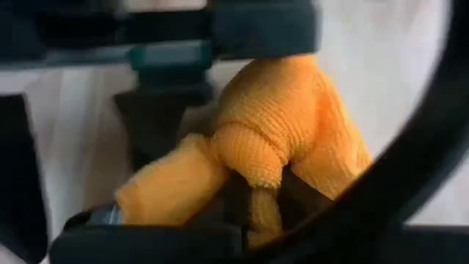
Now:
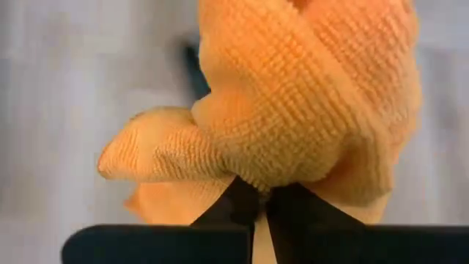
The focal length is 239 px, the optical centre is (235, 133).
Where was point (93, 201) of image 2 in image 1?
out of view
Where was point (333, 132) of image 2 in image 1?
moved
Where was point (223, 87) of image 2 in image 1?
moved
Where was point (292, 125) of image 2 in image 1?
moved
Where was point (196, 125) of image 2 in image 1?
moved
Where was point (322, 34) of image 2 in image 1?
out of view
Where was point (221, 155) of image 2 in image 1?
moved
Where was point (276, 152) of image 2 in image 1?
moved
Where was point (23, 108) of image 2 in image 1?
out of view
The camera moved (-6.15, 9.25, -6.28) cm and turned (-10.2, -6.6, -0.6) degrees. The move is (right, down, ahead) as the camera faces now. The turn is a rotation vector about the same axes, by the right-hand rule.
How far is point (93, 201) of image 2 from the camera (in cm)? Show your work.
Match in image 1: out of view, so can't triangulate
Depth by eye: about 17.7 cm
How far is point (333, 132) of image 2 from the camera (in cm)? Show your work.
Match in image 1: it moved, so can't triangulate
Depth by eye: about 7.8 cm
